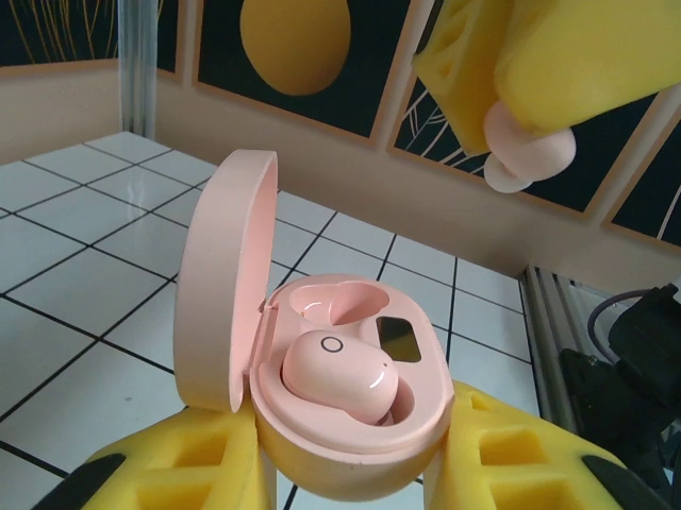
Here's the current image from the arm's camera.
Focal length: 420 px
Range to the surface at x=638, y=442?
I'd say 0.385 m.
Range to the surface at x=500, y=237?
I'd say 0.689 m.
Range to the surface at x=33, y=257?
I'd say 0.413 m.
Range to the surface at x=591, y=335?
I'd say 0.449 m.
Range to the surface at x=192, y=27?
I'd say 0.667 m.
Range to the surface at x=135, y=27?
I'd say 0.665 m.
